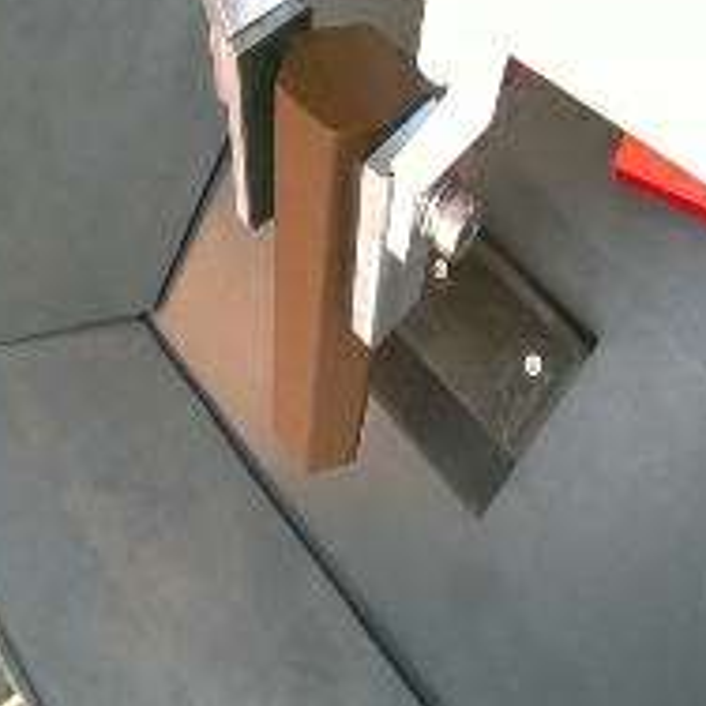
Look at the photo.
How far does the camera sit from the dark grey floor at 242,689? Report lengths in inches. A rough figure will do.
It's roughly 16 in from the lens.
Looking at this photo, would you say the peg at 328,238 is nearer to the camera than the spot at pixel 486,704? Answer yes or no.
yes
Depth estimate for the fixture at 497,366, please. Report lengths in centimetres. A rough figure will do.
It's roughly 39 cm from the lens.
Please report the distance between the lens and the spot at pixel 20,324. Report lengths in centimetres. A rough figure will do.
Somewhere near 49 cm.
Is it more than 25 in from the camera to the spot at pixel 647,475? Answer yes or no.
no
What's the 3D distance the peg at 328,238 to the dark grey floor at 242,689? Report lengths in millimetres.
roughly 357 mm
